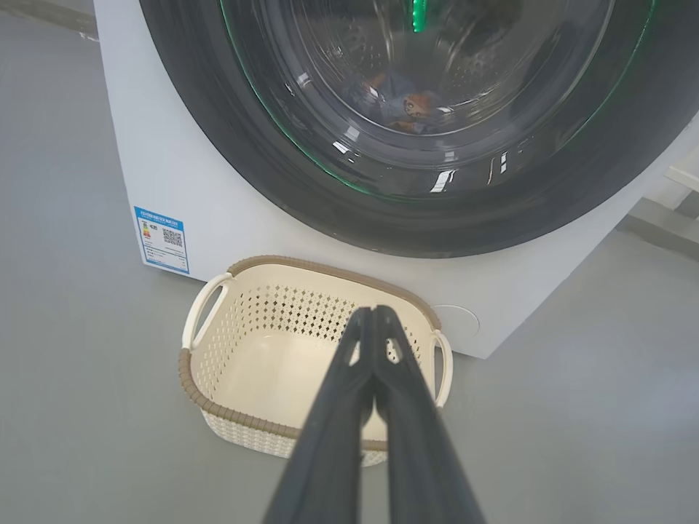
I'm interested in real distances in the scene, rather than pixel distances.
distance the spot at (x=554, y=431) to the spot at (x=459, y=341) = 21.0 cm
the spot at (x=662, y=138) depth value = 27.0 cm
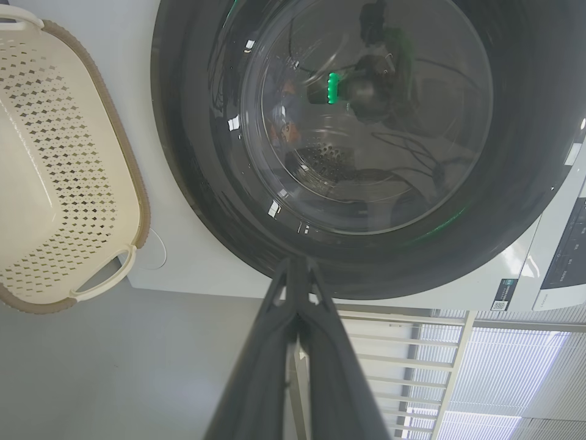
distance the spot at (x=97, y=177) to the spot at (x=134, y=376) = 43.2 cm
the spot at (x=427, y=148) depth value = 34.7 cm
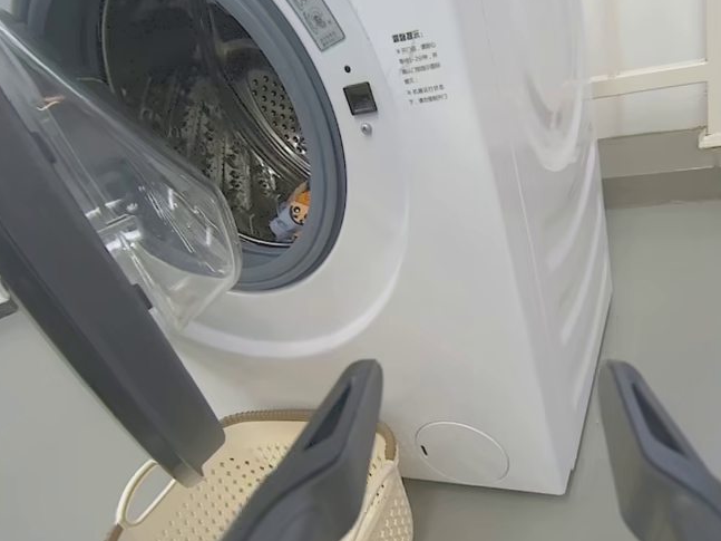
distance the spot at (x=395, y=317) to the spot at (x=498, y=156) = 17.9 cm
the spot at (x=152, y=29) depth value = 63.1 cm
